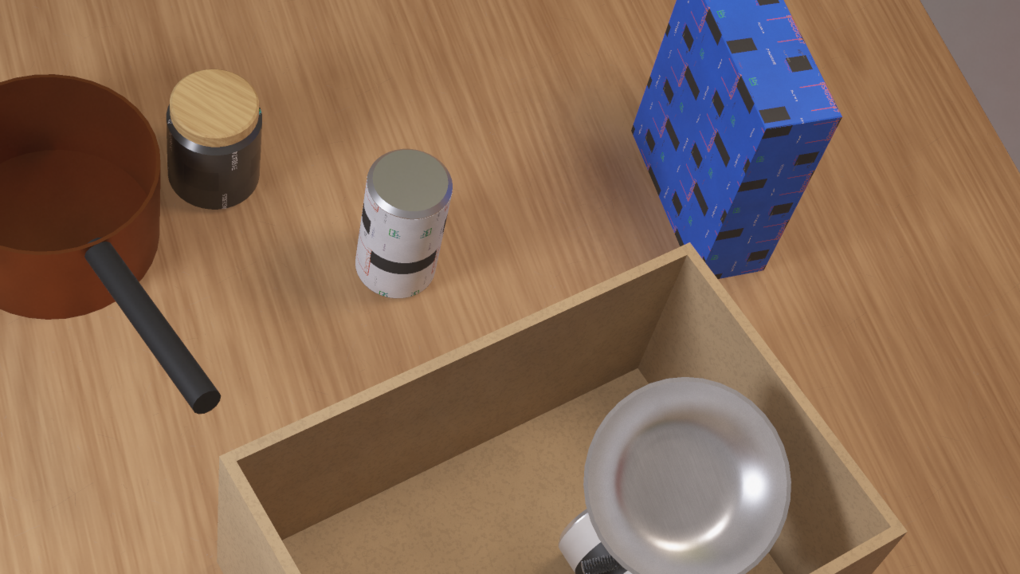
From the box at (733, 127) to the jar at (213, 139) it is 1.3 feet.
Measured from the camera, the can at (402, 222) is 4.2 feet away.
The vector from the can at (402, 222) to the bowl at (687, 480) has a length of 1.0 feet.
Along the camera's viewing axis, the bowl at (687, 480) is 3.9 feet out.
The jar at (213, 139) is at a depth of 4.3 feet.
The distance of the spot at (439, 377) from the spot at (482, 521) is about 0.5 feet.
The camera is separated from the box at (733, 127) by 4.3 feet.
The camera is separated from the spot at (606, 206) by 4.8 feet.
